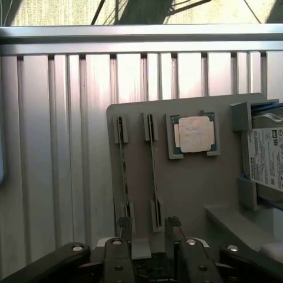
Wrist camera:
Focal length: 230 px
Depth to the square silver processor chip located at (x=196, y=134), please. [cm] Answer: Estimated at 28.7 cm.
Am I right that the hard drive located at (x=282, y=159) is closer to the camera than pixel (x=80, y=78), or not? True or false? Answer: True.
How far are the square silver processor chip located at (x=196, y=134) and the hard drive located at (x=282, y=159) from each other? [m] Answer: The distance is about 0.097 m.
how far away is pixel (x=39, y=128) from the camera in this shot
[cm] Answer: Looks like 29.5 cm.
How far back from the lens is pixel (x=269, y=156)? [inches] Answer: Estimated at 9.5 in.
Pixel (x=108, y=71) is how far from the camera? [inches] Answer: That's 11.8 in.
